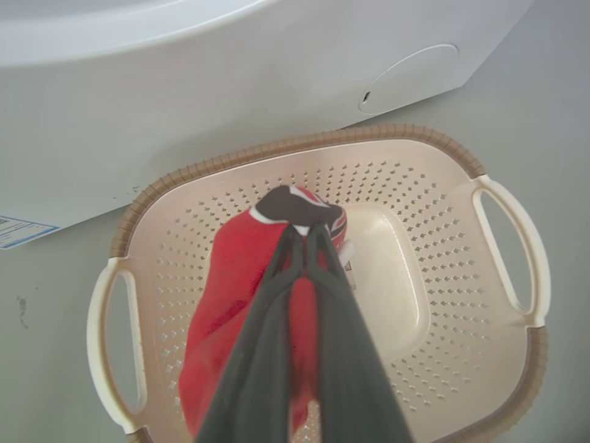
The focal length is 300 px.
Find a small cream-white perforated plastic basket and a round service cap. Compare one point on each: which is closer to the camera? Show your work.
Small cream-white perforated plastic basket: at (301, 143), depth ≈ 25.1 cm
Round service cap: at (408, 77), depth ≈ 31.1 cm
Depths: 25.1 < 31.1
Answer: small cream-white perforated plastic basket
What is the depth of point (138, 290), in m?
0.24
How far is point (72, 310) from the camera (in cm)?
35.3
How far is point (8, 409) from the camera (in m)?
0.33
